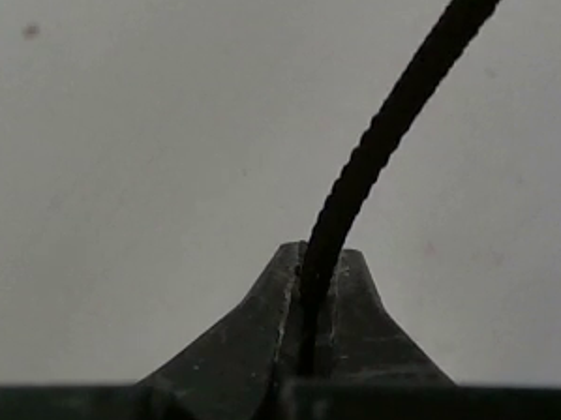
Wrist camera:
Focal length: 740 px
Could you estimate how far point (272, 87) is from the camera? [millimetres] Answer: ~271 mm
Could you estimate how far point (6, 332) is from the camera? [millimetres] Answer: ~231 mm
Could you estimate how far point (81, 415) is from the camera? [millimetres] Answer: ~35 mm
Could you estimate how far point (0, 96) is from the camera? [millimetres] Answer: ~282 mm
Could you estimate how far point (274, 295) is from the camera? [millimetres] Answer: ~114 mm
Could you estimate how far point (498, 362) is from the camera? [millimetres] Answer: ~208 mm
